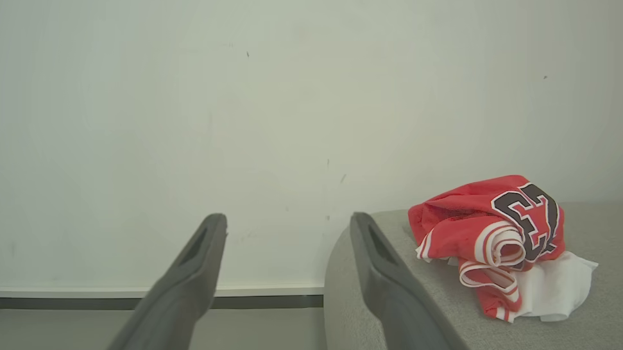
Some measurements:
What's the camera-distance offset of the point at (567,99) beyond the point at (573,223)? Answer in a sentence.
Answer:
The range offset of the point at (567,99) beyond the point at (573,223) is 0.183 metres.
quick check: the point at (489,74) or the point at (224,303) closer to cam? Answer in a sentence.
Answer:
Comparing the point at (489,74) and the point at (224,303), the smaller distance from the camera belongs to the point at (489,74).
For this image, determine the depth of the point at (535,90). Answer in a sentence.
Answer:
In camera coordinates, the point at (535,90) has a depth of 0.608 metres.
